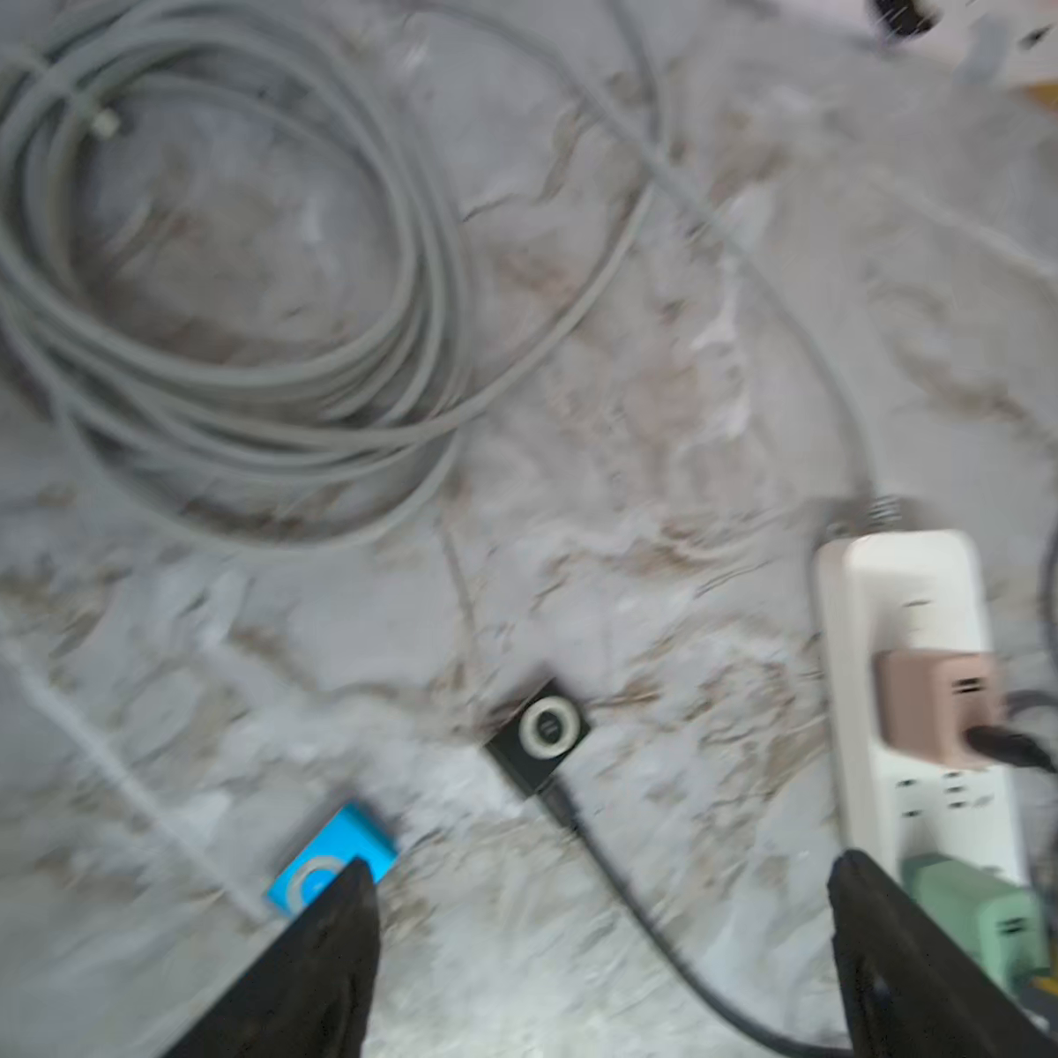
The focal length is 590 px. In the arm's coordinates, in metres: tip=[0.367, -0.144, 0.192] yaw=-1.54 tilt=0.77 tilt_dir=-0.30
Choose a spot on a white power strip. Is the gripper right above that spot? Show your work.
White power strip: at (897, 582)
Going straight down, the gripper lands at: (484, 777)
Offset right in the picture ≈ 0.187 m
Offset up in the picture ≈ 0.080 m
Picture right, in the arm's axes = (cos(yaw), sin(yaw)) = (cos(-1.54), sin(-1.54)) = (0.031, -1.000)
Picture up, in the arm's axes = (-sin(yaw), cos(yaw)) = (1.000, 0.031)
Move = offset right * picture right + offset up * picture up = 0.187 * (0.031, -1.000) + 0.080 * (1.000, 0.031) = (0.086, -0.185) m
Target = tip + move = (0.367, -0.144) + (0.086, -0.185) = (0.453, -0.329) m
Distance to move = sqrt(0.086^2 + (-0.185)^2) = 0.204 m
Lined up (within 0.02 m)? 0.204 >= 0.02, so no
